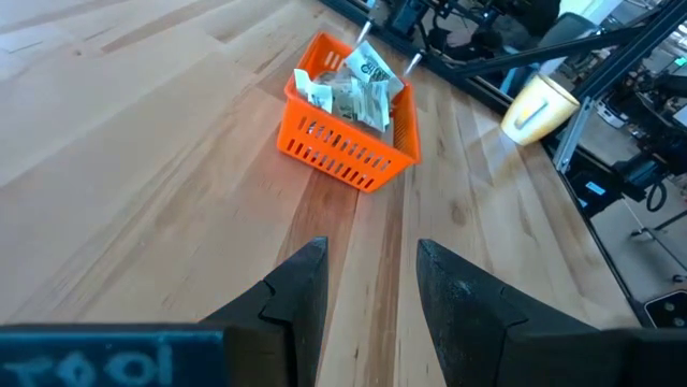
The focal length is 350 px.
Input: Give the depth of the spot at pixel (420, 89) relative to the camera.
Output: About 21.9in.
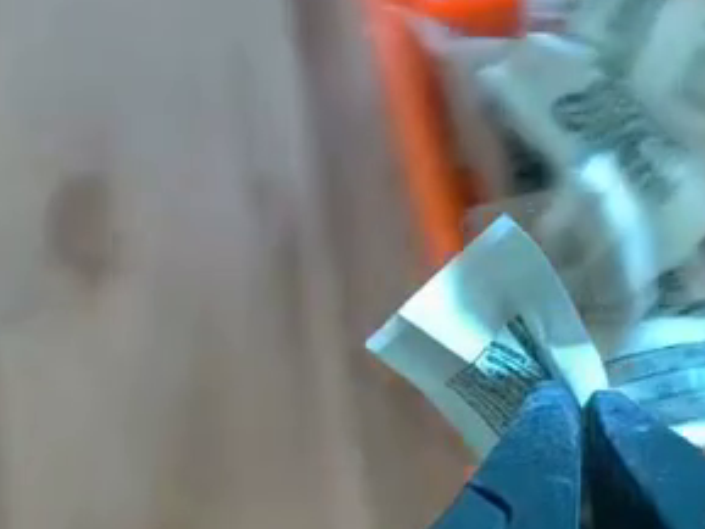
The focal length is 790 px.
Input: Give the depth of the spot at pixel (235, 391) relative to the camera.
Output: About 8.6in.
